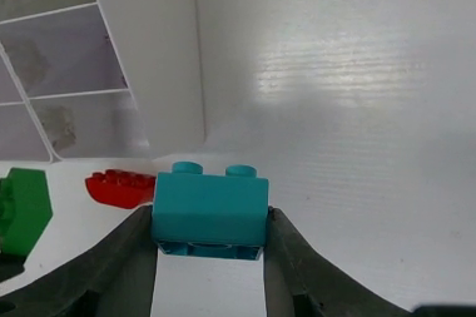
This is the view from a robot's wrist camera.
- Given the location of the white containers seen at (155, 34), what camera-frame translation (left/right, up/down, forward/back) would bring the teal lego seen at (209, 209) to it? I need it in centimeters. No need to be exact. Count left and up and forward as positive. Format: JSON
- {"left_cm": 4, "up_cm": 10, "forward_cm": 19}
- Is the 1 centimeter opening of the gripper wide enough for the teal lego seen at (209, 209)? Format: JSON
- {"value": false}
